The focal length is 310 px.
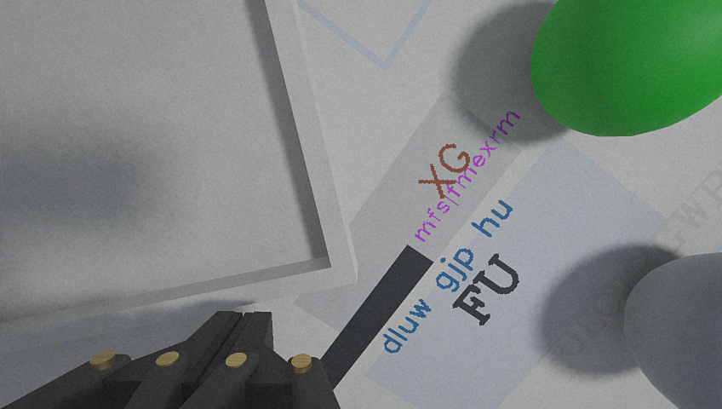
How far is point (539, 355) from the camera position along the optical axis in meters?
0.130

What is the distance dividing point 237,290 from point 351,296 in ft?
0.142

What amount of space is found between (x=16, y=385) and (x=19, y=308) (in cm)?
4.1

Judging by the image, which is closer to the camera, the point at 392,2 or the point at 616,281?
the point at 392,2

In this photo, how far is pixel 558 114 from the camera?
0.088 metres

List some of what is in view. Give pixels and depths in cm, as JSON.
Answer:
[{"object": "ball", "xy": [627, 63], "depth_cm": 6.8}]

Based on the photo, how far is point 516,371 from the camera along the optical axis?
0.433 ft

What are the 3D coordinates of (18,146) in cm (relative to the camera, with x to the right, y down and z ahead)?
(-12.1, -2.0, 10.9)

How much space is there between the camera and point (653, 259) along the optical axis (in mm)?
121

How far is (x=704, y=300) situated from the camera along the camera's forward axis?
0.289ft

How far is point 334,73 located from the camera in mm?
107

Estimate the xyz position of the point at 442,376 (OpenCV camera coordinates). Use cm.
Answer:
(3.5, 7.4, 13.2)

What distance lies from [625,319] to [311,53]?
0.147 meters

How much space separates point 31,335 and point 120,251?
41 millimetres

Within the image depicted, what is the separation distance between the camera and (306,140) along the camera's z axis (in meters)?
0.097

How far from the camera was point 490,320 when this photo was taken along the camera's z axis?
0.127m
